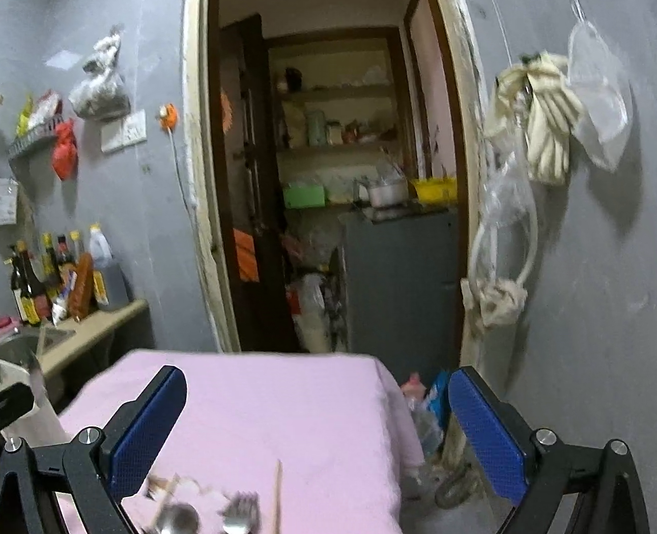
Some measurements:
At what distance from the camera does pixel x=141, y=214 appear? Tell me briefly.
76 centimetres or so.
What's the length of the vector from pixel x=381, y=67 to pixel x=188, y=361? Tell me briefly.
Around 207 centimetres, point to point.
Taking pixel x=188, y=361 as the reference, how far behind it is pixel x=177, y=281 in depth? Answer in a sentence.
It's 32 centimetres deeper.
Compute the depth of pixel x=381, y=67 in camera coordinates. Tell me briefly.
Depth: 177 centimetres.
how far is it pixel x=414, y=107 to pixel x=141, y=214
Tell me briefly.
~165 centimetres
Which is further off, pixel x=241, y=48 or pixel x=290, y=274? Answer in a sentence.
That would be pixel x=290, y=274.
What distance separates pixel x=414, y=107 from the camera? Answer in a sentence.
It's 171 centimetres away.
